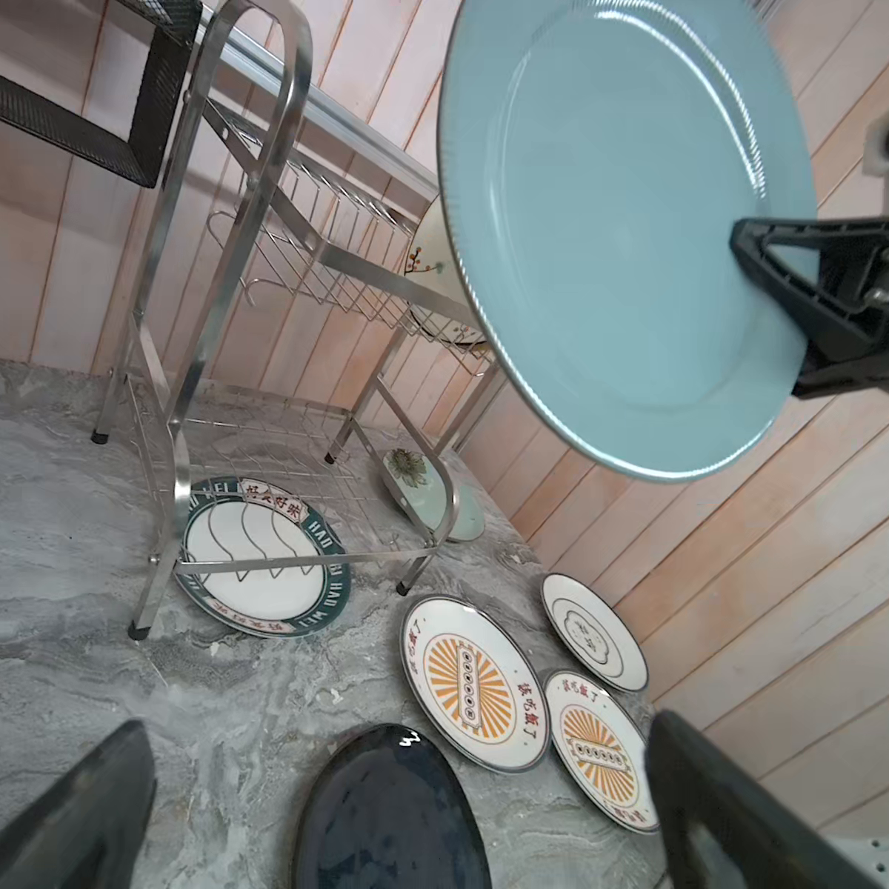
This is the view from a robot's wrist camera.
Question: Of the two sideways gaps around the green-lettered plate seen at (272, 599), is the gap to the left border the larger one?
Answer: no

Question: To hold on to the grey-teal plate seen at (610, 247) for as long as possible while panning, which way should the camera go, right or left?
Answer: right

